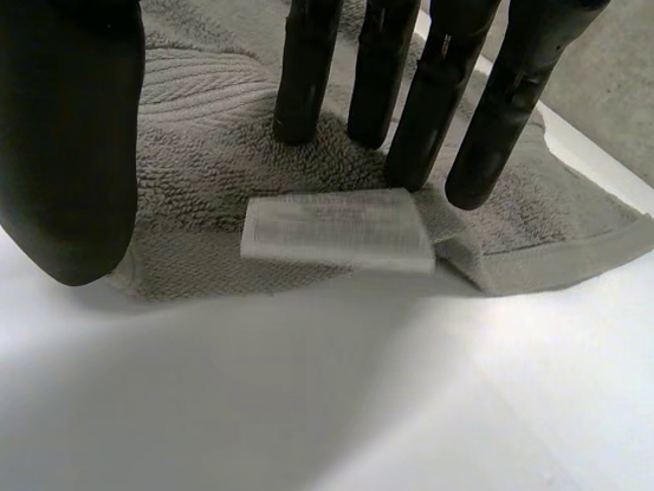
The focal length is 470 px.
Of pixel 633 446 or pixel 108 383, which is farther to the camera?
pixel 633 446

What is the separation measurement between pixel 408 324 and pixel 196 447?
0.078 meters

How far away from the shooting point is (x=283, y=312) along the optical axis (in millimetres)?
130

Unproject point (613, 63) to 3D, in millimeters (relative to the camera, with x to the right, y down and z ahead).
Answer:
(348, -222, 569)

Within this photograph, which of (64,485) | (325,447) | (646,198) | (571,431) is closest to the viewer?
(64,485)

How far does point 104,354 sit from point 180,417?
0.023 meters

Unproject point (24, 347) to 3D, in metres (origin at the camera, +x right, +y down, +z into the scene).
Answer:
(-0.065, 0.022, 0.098)

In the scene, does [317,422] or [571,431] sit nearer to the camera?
[317,422]

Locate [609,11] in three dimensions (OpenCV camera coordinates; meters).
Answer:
(0.341, -0.283, 0.563)

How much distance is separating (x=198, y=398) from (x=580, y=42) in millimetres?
665

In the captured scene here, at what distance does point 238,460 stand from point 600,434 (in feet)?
0.419

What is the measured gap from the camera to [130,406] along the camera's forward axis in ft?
0.318

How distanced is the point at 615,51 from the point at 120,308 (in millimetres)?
655

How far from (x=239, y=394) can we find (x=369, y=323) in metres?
0.049

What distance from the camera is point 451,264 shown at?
0.186 m

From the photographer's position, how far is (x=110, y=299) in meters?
0.112

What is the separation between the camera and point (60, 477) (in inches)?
3.37

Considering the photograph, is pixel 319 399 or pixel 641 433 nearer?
pixel 319 399

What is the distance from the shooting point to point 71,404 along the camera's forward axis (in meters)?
0.095

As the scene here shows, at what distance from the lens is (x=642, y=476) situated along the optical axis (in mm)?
156

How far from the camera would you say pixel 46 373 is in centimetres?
9.6

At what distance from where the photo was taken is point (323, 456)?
10.7cm

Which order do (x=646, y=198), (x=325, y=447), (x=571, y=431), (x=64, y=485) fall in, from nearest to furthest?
(x=64, y=485), (x=325, y=447), (x=571, y=431), (x=646, y=198)
